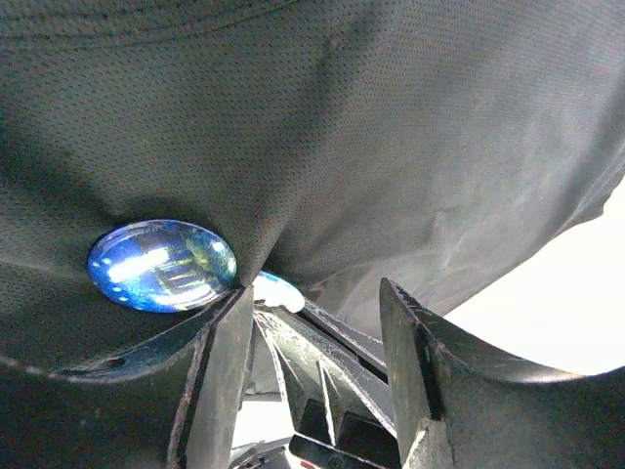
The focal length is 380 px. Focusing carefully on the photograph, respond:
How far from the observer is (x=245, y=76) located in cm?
9.1

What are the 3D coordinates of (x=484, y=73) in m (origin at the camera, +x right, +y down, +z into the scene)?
(0.063, -0.061, 0.143)

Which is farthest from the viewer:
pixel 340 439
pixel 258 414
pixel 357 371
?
pixel 258 414

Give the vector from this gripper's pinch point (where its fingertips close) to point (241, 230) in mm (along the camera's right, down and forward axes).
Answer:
(-23, -21, -25)

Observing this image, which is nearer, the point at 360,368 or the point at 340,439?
the point at 360,368

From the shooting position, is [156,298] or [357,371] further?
[357,371]

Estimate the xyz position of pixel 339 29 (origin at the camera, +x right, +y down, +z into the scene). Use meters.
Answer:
(0.005, -0.051, 0.094)

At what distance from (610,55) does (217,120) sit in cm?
20.3

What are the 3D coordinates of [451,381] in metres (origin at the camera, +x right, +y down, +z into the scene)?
(0.023, 0.025, 0.066)

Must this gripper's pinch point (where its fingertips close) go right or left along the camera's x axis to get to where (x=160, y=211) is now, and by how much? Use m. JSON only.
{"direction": "left", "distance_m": 0.042}

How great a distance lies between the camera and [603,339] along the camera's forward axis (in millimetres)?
521

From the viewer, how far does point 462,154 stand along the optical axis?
18.3 cm

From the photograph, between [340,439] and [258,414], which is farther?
[258,414]

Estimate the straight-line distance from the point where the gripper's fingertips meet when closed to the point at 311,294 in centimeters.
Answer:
6.4

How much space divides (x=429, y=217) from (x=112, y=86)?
0.17 m

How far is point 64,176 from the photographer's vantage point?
0.282ft

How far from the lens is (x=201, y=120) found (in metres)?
0.09

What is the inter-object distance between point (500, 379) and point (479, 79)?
0.413 ft

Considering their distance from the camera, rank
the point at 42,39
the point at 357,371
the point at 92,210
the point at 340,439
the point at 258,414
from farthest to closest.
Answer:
the point at 258,414 → the point at 340,439 → the point at 357,371 → the point at 92,210 → the point at 42,39

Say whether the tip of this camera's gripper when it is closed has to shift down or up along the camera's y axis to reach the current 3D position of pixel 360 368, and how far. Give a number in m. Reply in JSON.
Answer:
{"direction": "down", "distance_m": 0.037}

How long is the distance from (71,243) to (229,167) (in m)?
0.05

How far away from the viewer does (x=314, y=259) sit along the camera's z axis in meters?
0.18

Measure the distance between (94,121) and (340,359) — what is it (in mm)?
122

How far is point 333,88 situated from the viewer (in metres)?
0.11

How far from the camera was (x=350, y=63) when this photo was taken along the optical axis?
10.5 cm

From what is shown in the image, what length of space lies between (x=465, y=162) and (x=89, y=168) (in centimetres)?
16.5

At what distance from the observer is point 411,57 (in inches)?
4.57
